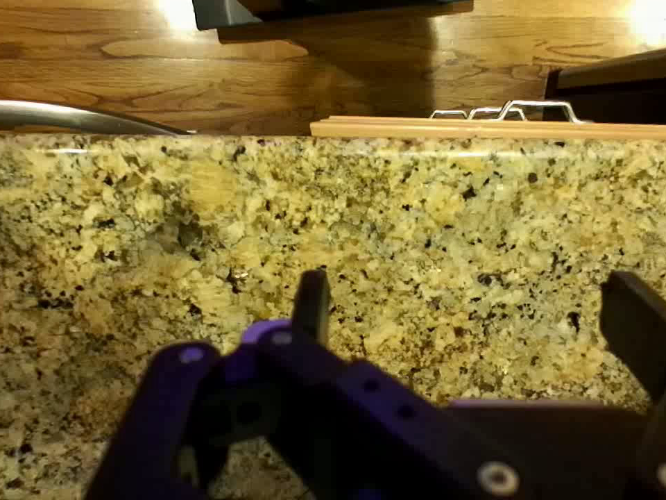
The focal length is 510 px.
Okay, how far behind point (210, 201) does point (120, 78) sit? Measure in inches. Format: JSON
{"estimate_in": 35.1}
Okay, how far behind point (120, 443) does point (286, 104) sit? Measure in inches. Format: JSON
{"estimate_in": 49.6}
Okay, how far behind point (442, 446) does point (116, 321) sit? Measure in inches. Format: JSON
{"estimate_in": 16.1}
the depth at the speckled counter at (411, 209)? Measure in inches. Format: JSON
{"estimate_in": 17.7}
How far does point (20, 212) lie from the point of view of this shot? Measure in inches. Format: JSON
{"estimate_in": 18.2}
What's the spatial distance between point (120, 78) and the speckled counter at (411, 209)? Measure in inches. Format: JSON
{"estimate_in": 45.5}
